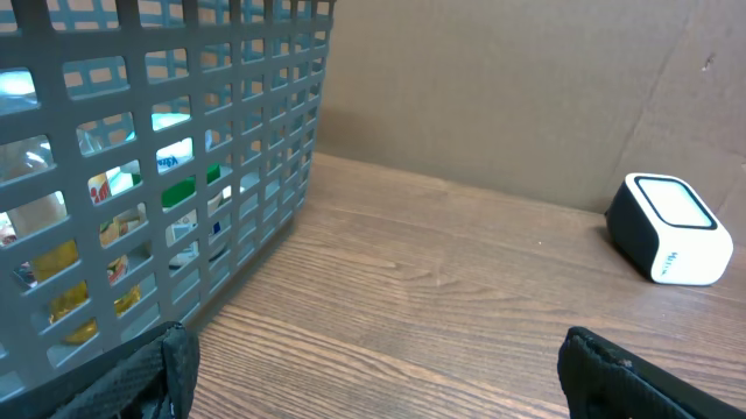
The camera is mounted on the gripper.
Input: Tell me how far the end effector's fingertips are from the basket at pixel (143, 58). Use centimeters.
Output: 15.0 centimeters
